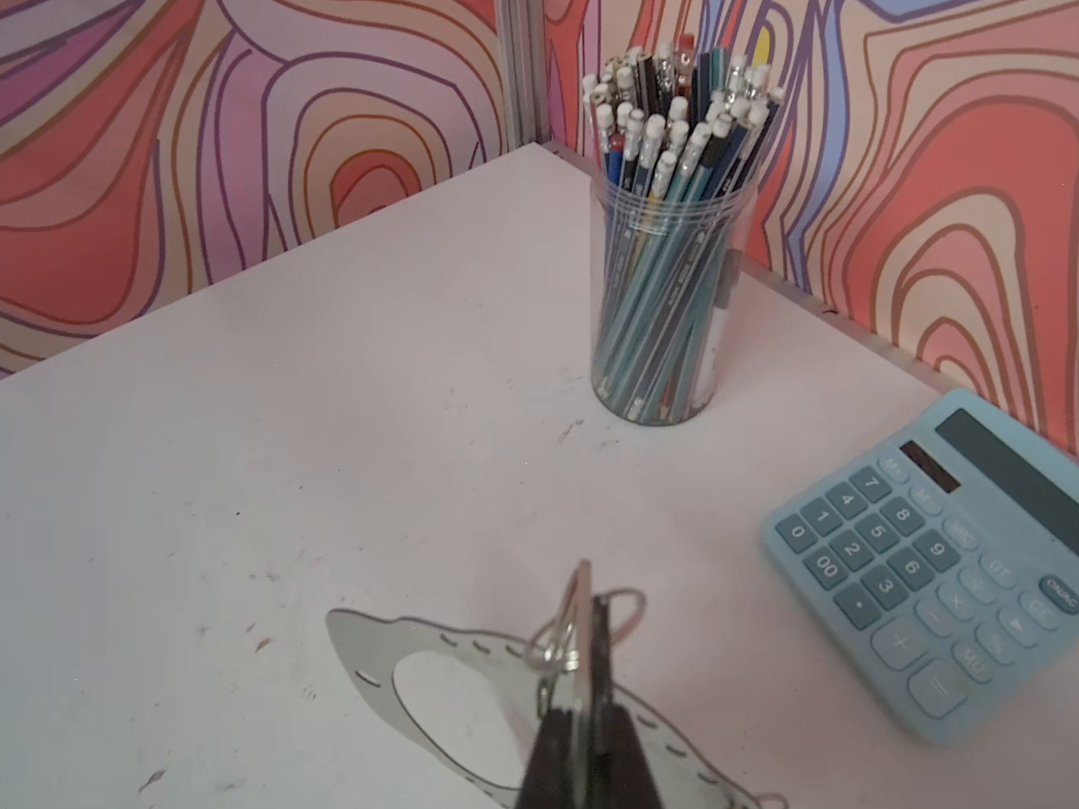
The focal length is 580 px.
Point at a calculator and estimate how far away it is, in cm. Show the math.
Location: (955, 553)
Edge pixels: (839, 646), (1074, 462)
Apparent span = √((1074 - 839)² + (646 - 462)²) = 298 px
Actual span ≈ 15.6 cm
Depth = focal length × actual span / apparent span = 580 × 15.6 / 298 = 30.4 cm
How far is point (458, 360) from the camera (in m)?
0.42
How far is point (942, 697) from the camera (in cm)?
25.7
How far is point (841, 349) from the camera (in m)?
0.41
